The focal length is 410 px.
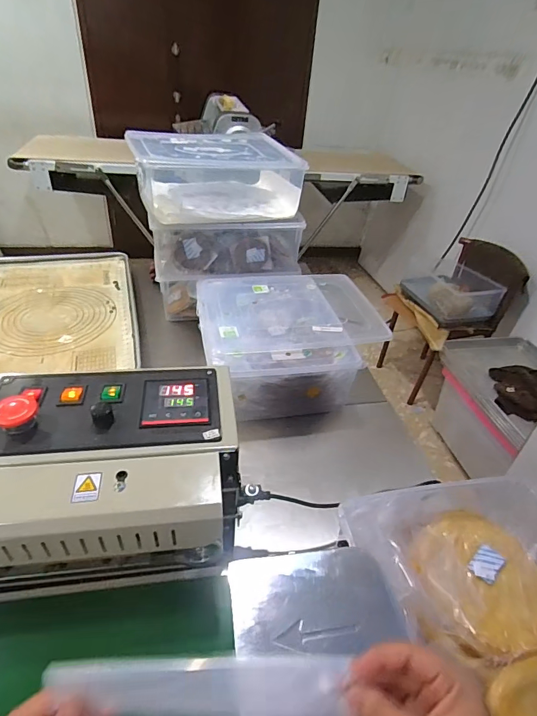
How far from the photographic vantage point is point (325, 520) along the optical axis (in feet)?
2.111

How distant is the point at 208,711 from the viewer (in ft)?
0.865

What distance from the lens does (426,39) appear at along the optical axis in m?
2.067

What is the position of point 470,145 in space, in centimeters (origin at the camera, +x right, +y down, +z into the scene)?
(91.7, -96.3, 187.4)

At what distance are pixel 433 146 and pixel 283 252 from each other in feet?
5.328

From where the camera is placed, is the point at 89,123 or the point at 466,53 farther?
the point at 89,123

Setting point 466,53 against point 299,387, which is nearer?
point 299,387

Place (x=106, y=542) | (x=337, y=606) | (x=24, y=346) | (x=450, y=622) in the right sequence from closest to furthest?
(x=106, y=542) < (x=337, y=606) < (x=450, y=622) < (x=24, y=346)

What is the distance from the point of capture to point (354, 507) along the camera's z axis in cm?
51.7

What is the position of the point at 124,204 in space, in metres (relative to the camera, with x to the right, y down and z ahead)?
(-0.718, -0.764, 2.053)

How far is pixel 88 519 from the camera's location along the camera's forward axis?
0.344m

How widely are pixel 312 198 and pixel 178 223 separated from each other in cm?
144.9

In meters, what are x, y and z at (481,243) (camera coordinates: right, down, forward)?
(0.884, -0.474, 1.710)

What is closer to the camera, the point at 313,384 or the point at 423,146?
the point at 313,384

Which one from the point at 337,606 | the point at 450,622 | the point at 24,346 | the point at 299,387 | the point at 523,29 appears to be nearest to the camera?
the point at 337,606

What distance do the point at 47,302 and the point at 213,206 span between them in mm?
488

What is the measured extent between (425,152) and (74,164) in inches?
69.59

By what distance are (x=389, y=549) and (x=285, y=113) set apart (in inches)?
103.83

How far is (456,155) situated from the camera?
6.504ft

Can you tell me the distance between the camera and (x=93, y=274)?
117.3 centimetres

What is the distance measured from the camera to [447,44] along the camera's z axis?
1.957 meters

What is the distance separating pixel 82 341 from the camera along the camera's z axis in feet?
3.038

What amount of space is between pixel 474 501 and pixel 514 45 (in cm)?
190.3
